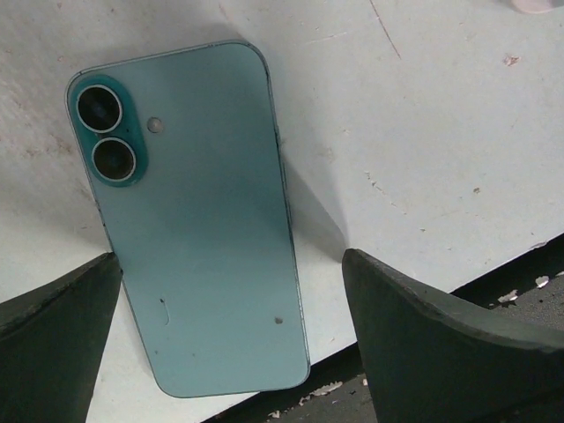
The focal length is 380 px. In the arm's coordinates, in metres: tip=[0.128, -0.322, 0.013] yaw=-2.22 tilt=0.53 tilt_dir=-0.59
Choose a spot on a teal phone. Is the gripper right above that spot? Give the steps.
Teal phone: pixel (172, 115)
Going straight down, the gripper lands at: (230, 256)
Error right in the image ≈ -0.019 m
Error up in the image ≈ 0.055 m
Image right, in the arm's axes = (cos(yaw), sin(yaw)) = (cos(-2.22), sin(-2.22)) = (-0.605, -0.797)
Image up, in the arm's axes = (-sin(yaw), cos(yaw)) = (0.797, -0.605)
Move = error right * image right + error up * image up = -0.019 * (-0.605, -0.797) + 0.055 * (0.797, -0.605) = (0.055, -0.018) m
Target = tip + move = (0.128, -0.322) + (0.055, -0.018) = (0.183, -0.340) m
Length of the move = sqrt(0.055^2 + (-0.018)^2) = 0.058 m
Lined up (within 0.02 m)? 0.058 >= 0.02, so no
